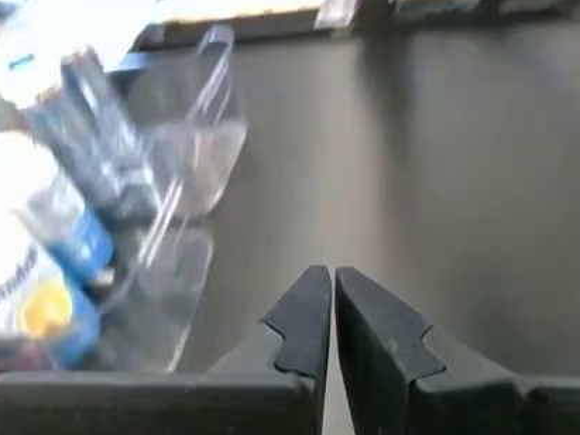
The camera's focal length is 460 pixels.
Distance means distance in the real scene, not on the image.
The segment joining the point at <258, 345> and the point at <35, 391> has a length of 4 cm.
The camera sees the point at <35, 391> at a depth of 4 cm.
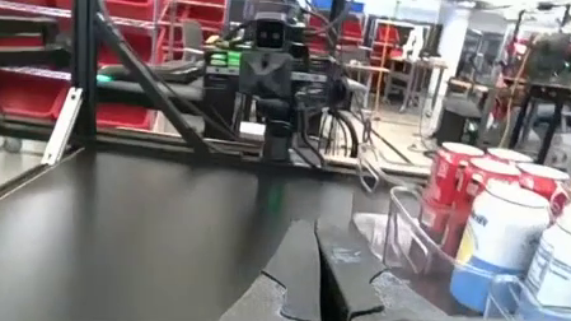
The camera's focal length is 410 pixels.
The segment joining the point at <483, 40> and the point at <548, 41> has a length of 79 cm.
The camera sees the point at <483, 40> at a depth of 440 cm.
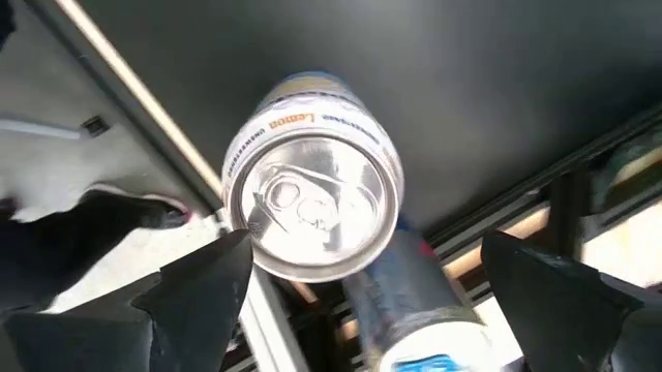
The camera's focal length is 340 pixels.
The segment joining the point at <284, 177> and the point at <611, 220> has a length of 29 cm.
The camera sees the point at <639, 125> at a depth of 25 cm.
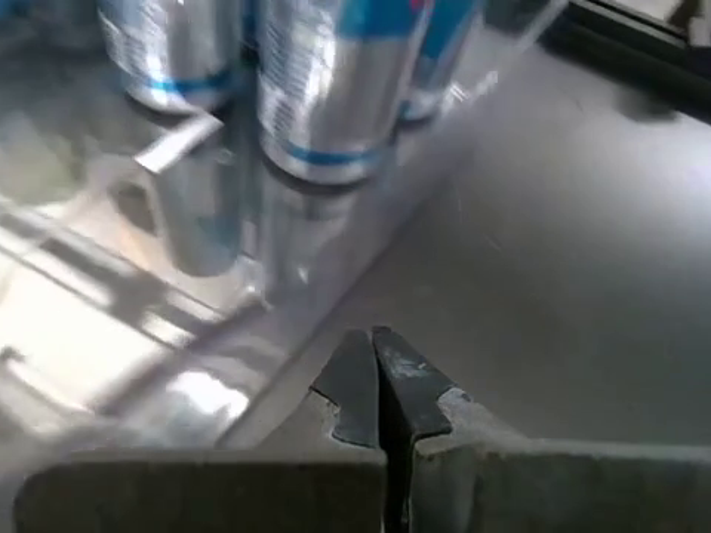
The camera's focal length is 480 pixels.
The segment joining the point at <661, 138> and the point at <480, 43> has a length of 11 cm.
The camera sees the point at <618, 212> at a depth of 23 cm.
